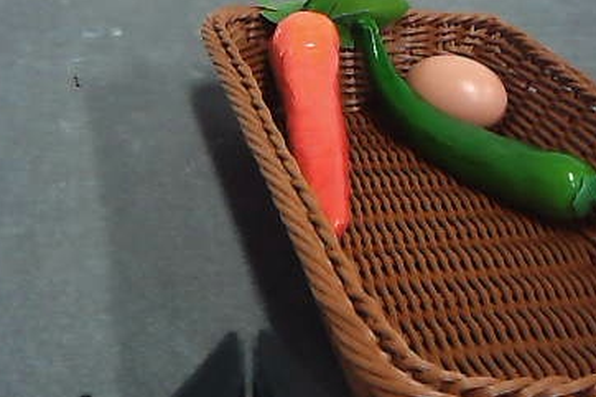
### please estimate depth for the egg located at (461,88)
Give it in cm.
I'd estimate 41.6 cm.

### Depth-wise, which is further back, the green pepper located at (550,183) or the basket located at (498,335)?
The more distant is the green pepper.

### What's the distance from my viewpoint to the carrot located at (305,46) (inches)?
That's 15.5 in.

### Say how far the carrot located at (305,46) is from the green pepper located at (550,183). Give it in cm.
They're about 13.9 cm apart.

